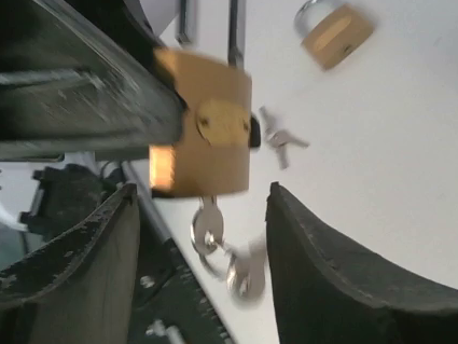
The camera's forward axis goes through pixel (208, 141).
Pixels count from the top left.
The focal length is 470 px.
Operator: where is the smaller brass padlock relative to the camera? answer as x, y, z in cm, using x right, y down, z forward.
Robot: (13.7, -11.6, 50.1)
